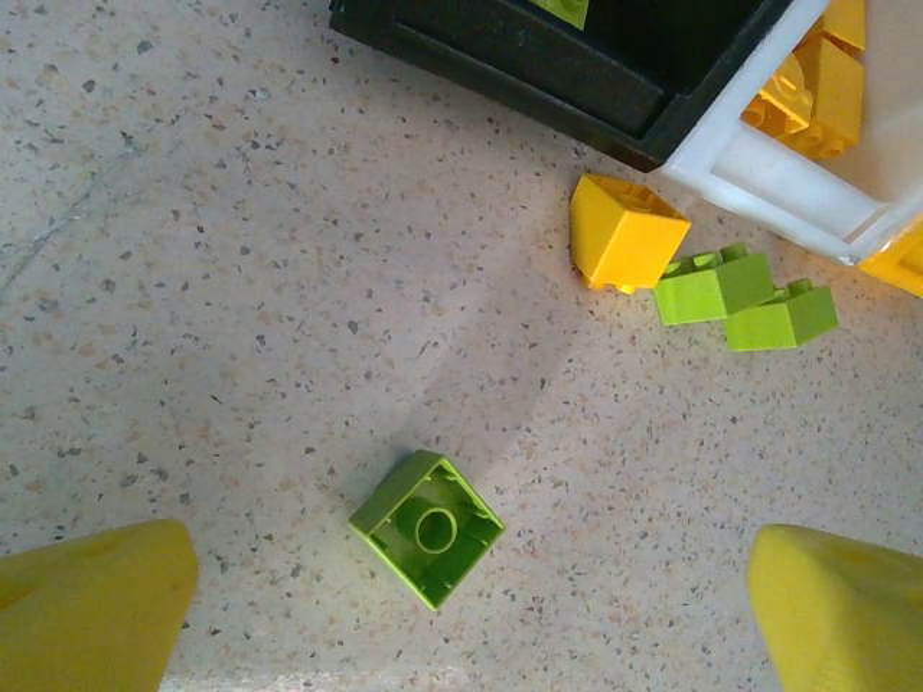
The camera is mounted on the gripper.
Counting only the direction the gripper points, the lone lime-green lego near (x=427, y=528) is ahead of the jaw tips by 57 millimeters.
The distance from the fingertips to the black bin near (x=491, y=65) is 138 millimeters.
In this image, the lone lime-green lego near (x=427, y=528) sits on the gripper's left.
